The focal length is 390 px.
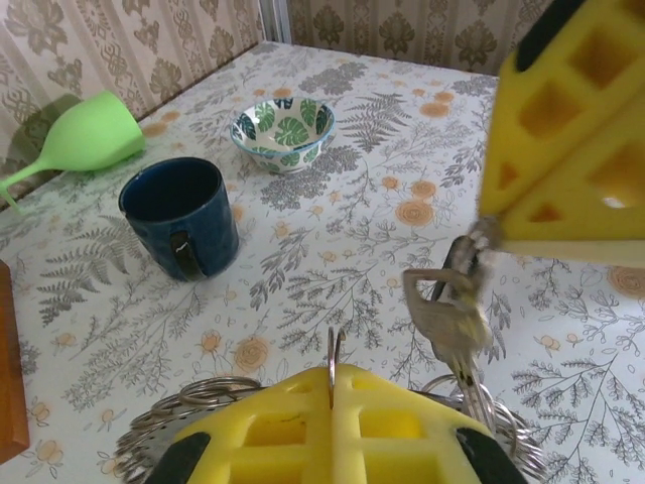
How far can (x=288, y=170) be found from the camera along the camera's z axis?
457mm

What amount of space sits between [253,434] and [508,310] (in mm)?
311

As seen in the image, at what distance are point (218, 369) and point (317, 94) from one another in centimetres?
45.4

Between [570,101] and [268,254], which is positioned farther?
[268,254]

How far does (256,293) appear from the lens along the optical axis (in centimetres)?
36.3

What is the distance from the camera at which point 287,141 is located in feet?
1.663

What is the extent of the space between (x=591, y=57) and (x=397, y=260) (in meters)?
0.307

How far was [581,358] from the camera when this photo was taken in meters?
0.298

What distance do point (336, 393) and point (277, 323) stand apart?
0.271 metres

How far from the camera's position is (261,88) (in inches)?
25.22

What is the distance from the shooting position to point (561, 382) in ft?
0.941

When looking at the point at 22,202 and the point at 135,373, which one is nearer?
the point at 135,373

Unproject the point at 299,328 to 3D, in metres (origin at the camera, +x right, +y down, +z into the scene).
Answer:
(-0.022, 0.073, 0.335)

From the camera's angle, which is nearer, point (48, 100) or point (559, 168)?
point (559, 168)

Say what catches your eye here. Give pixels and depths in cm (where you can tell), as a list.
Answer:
- keyring (332, 353)
- keys (450, 318): 10.1 cm

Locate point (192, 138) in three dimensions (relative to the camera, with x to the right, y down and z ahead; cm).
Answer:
(-18.7, -14.7, 55.2)

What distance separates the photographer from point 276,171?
0.459m

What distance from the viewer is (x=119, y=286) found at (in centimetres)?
38.0
